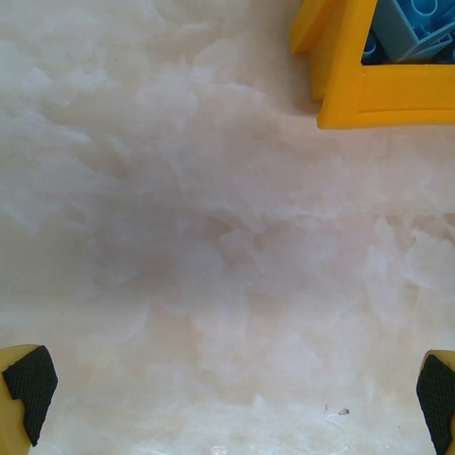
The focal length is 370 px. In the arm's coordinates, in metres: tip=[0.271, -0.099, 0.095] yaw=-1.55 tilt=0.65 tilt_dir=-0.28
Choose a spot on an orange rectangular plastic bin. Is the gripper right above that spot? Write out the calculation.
Orange rectangular plastic bin: pixel (384, 95)
Where the gripper would land: (194, 332)
Error right in the picture: about 0.078 m
Error up in the picture: about 0.106 m
Picture right, in the arm's axes = (cos(yaw), sin(yaw)) = (cos(-1.55), sin(-1.55)) = (0.021, -1.000)
Picture up, in the arm's axes = (-sin(yaw), cos(yaw)) = (1.000, 0.021)
Move = error right * picture right + error up * picture up = 0.078 * (0.021, -1.000) + 0.106 * (1.000, 0.021) = (0.108, -0.076) m
New position = tip + move = (0.271, -0.099) + (0.108, -0.076) = (0.379, -0.175) m
Length of the move = sqrt(0.108^2 + (-0.076)^2) = 0.132 m
Lined up (within 0.02 m)? 0.132 >= 0.02, so no
